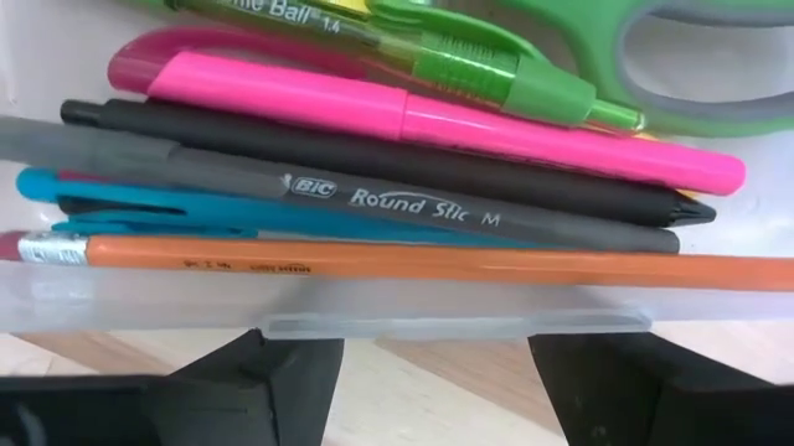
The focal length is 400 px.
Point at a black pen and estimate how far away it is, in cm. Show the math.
Pixel: (611, 198)
Endpoints: (62, 105), (715, 216)
Apparent size = sqrt((715 - 62)^2 + (216 - 105)^2) = 662 px
True size: about 13.4 cm
Distance = focal length * true size / apparent size = 400 * 13.4 / 662 = 8.1 cm
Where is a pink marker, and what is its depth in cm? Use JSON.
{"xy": [207, 81], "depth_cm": 7.1}
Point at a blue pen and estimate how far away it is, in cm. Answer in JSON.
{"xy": [158, 211], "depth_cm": 7.6}
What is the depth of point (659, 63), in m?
0.102
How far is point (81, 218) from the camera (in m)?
0.077
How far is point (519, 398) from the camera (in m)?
0.117
